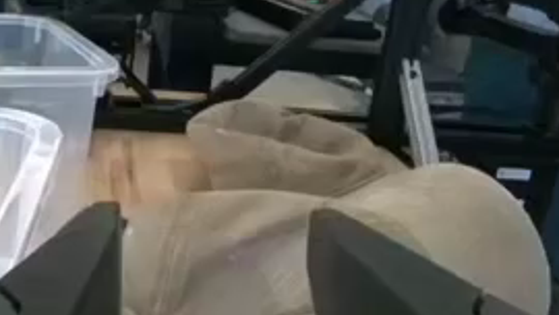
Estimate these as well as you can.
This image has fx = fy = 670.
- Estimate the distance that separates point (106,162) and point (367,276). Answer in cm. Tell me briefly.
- The direct distance between point (106,162) and point (367,276) works out to 46.1cm.
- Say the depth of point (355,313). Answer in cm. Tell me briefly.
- From the viewpoint of this photo, point (355,313) is 9.2cm away.
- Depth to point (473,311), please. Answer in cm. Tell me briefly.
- Seen from the camera, point (473,311) lies at a depth of 7.7cm.
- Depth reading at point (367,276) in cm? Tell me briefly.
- Point (367,276) is at a depth of 8.7cm.
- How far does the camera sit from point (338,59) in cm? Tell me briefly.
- From the viewpoint of this photo, point (338,59) is 81.4cm away.
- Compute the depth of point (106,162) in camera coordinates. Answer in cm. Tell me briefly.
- Point (106,162) lies at roughly 52.3cm from the camera.
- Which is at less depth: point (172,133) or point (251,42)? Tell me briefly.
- Point (172,133) and point (251,42) differ in depth, and the closer of them is point (172,133).
